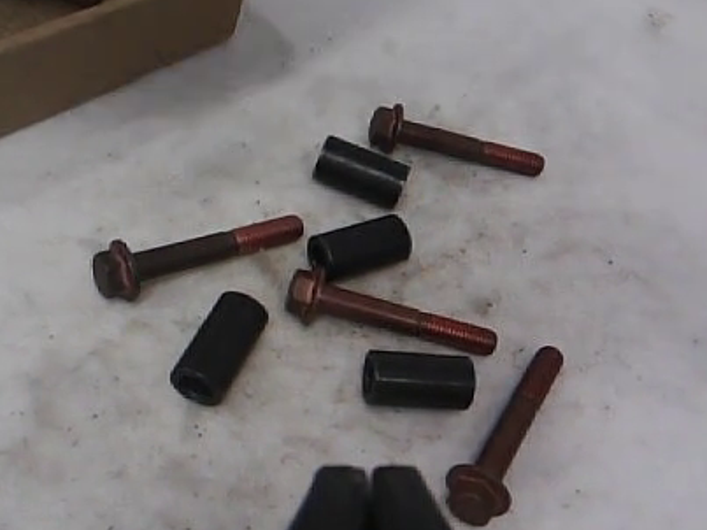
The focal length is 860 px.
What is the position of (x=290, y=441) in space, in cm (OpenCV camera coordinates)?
(-1.9, 5.4, 26.6)

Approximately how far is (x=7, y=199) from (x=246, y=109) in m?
0.099

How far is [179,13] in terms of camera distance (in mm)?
332

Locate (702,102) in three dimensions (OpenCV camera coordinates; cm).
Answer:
(16.6, -7.7, 41.8)

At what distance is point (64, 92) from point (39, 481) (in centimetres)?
14.5

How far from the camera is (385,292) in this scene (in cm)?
30.8

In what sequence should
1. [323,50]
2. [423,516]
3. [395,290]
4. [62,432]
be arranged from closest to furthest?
[423,516] → [62,432] → [395,290] → [323,50]

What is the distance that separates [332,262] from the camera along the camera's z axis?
0.965 ft

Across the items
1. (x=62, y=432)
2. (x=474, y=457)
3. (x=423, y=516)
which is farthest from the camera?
(x=474, y=457)

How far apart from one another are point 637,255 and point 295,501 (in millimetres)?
177

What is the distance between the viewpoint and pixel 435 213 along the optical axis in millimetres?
337

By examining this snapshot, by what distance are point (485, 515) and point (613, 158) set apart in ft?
0.617

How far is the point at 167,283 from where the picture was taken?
290 mm

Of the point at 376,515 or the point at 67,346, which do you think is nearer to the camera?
the point at 376,515

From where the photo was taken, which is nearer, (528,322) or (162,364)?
(162,364)

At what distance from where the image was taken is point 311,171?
335mm

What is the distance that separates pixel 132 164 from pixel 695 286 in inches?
8.75

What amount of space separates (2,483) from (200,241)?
9.7 centimetres

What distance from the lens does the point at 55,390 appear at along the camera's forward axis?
25.9 cm

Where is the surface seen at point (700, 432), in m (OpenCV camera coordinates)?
(0.121, 0.059, 0.303)

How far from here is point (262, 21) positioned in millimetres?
381

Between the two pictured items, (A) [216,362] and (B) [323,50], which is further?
(B) [323,50]

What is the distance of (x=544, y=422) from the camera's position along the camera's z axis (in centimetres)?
29.1
